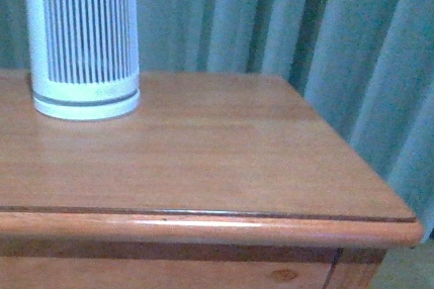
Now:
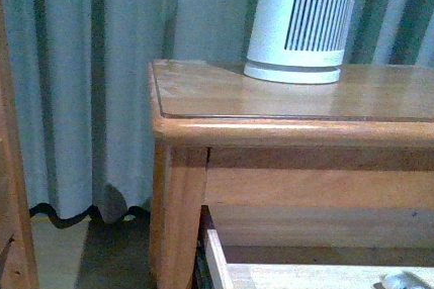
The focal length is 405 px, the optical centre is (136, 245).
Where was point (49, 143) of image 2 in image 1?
hidden
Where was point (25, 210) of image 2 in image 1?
hidden
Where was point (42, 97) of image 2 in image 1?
hidden
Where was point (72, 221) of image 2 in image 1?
hidden
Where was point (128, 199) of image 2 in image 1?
hidden
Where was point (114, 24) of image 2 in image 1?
out of view
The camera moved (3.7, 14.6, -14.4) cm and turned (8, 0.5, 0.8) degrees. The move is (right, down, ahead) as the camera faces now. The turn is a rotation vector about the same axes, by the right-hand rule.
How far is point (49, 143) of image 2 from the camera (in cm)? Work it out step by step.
Match in image 1: hidden, so can't triangulate
Depth ≈ 106.2 cm
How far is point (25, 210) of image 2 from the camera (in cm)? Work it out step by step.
Match in image 1: hidden, so can't triangulate
Depth ≈ 70.6 cm
